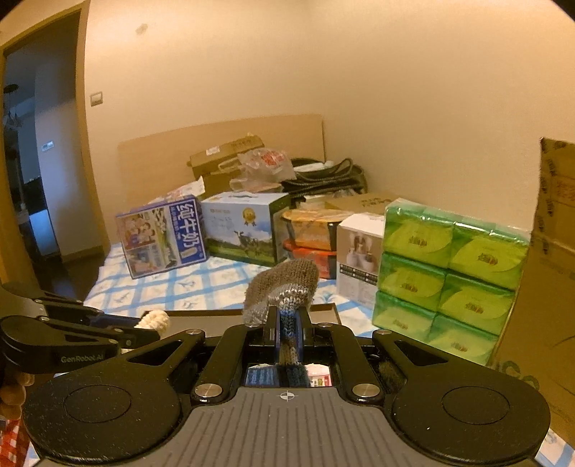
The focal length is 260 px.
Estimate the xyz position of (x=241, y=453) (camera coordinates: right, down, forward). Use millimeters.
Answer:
(-8, 37, 38)

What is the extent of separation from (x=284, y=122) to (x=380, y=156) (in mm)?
696

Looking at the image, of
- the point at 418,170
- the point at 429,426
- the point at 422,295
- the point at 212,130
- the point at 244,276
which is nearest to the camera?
the point at 429,426

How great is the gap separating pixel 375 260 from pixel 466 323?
0.749 feet

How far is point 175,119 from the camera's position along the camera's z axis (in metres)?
1.403

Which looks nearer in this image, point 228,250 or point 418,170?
point 228,250

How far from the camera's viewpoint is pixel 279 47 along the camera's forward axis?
1456 mm

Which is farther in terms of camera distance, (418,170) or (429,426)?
(418,170)

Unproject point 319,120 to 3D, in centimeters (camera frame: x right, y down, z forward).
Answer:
(22.0, -87.7, 169.0)

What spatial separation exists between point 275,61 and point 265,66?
0.088 meters

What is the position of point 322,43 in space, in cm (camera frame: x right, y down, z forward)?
(23.6, -135.8, 139.4)

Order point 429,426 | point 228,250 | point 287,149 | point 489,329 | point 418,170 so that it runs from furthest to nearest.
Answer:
point 287,149
point 418,170
point 228,250
point 489,329
point 429,426

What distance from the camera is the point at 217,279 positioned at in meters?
0.775

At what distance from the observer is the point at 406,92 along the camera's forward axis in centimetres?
97.4

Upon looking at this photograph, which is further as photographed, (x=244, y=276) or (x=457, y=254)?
(x=244, y=276)

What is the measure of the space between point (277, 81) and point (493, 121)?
53.83 inches

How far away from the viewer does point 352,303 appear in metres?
0.614

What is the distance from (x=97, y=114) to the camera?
119.8cm

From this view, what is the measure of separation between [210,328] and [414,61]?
124.5 centimetres

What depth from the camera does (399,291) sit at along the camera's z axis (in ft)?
1.546

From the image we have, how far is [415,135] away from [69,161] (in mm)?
3044

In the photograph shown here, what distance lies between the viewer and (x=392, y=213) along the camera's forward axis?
0.446 metres

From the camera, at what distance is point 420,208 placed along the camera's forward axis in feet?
1.424
